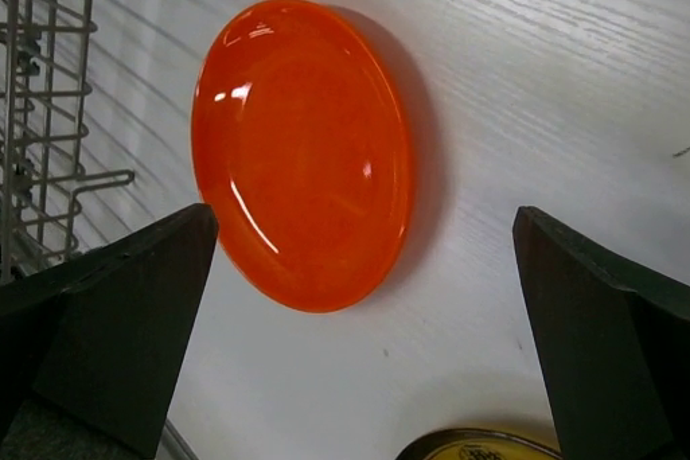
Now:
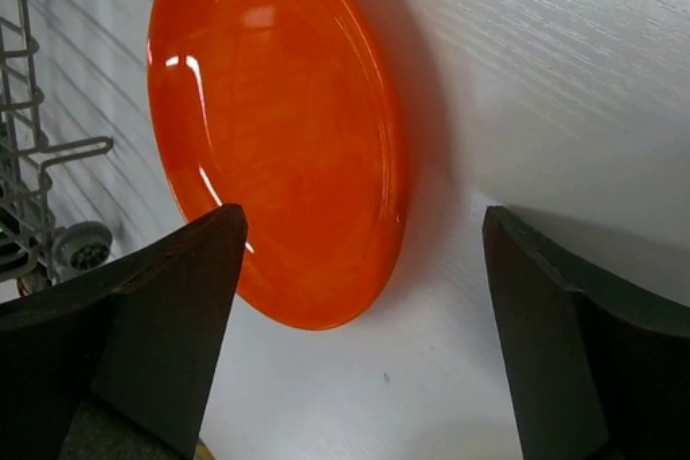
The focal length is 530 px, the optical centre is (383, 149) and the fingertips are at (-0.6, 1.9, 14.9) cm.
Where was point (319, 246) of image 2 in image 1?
[330, 242]
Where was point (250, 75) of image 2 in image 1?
[284, 111]
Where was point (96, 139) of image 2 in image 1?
[115, 172]
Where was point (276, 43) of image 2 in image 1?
[309, 88]
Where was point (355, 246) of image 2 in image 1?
[362, 242]
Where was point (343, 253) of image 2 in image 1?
[351, 247]
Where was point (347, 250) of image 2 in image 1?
[355, 245]
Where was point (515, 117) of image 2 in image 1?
[489, 138]
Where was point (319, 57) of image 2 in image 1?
[344, 99]
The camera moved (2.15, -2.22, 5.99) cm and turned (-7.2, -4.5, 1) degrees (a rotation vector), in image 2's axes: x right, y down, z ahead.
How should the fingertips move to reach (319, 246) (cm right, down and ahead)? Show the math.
Same point in image 1: (330, 242)
Lens distortion: small
Corrected for the turn = (330, 242) rotated by (7.2, 4.5, -1) degrees = (373, 175)
Shift in y = 175 - 246 = -71 px
Pixels from centre = 175 - 149 = 26 px
Depth = (focal length · move down - pixels from centre · move ahead) / shift = (530 · (-2.22) - 26 · 5.99) / (-71) = (-1176.6 - 155.74) / (-71) = -1332.34 / (-71) = 18.8 cm
Right of the camera = (x - centre x) · depth / focal length = (319 - 383) · 18.8 / 530 = -2.3 cm
Down from the camera = (y - centre y) · depth / focal length = (246 - 149) · 18.8 / 530 = 3.4 cm
From the fingertips = (right, down, depth) - fingertips = (-2.3, 3.4, 18.8) - (-0.6, 1.9, 14.9) = (-1.7, 1.5, 3.9) cm
Would closing now pinch that exact spot? no
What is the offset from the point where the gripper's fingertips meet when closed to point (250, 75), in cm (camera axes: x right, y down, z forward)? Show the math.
Same point in image 1: (284, 111)
Lens distortion: small
Corrected for the turn = (284, 111) rotated by (7.2, 4.5, -1) degrees = (324, 45)
Shift in x = 324 - 250 = 74 px
Pixels from centre = 324 - 383 = -59 px
Depth = (focal length · move right - pixels from centre · move ahead) / shift = (530 · 2.15 - (-59) · 5.99) / 74 = (1139.5 - (-353.41)) / 74 = 1492.91 / 74 = 20.2 cm
Right of the camera = (x - centre x) · depth / focal length = (250 - 383) · 20.2 / 530 = -5.1 cm
Down from the camera = (y - centre y) · depth / focal length = (75 - 149) · 20.2 / 530 = -2.8 cm
From the fingertips = (right, down, depth) - fingertips = (-5.1, -2.8, 20.2) - (-0.6, 1.9, 14.9) = (-4.5, -4.7, 5.3) cm
Would closing now pinch that exact spot? no
